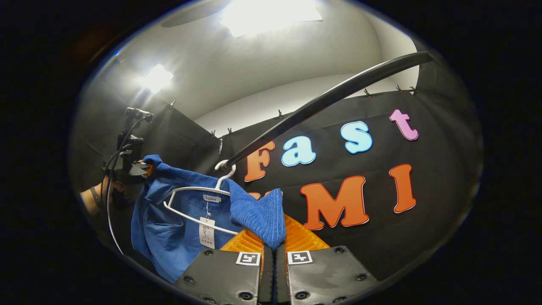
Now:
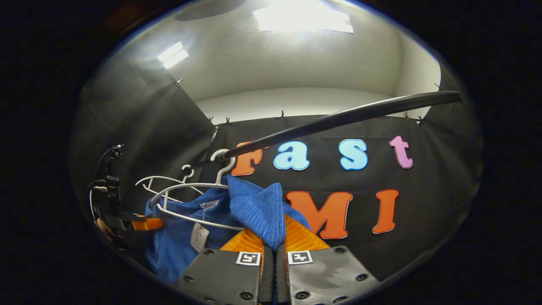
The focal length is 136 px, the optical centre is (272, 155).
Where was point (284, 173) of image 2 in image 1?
[294, 169]
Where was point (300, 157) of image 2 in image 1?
[305, 151]
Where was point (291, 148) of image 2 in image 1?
[295, 144]
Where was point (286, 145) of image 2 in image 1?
[290, 142]
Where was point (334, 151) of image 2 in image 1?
[337, 137]
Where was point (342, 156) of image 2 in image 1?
[346, 141]
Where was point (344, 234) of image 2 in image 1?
[365, 219]
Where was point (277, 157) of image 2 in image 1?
[284, 155]
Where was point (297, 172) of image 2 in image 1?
[306, 166]
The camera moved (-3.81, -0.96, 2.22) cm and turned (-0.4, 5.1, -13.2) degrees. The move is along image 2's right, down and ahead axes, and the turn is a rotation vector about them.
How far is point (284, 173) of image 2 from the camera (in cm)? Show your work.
Match in image 1: (294, 169)
Lens distortion: small
Corrected for the turn = (294, 169) rotated by (0.4, -5.1, 13.2) degrees = (278, 171)
Parallax in x = 278 - 284 = -6 px, too small to triangulate
Depth by eye ≈ 86.6 cm
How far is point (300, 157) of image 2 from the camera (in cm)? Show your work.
Match in image 1: (305, 151)
Lens distortion: small
Corrected for the turn = (305, 151) rotated by (0.4, -5.1, 13.2) degrees = (293, 156)
Parallax in x = 293 - 300 = -7 px, too small to triangulate
Depth by eye ≈ 89.8 cm
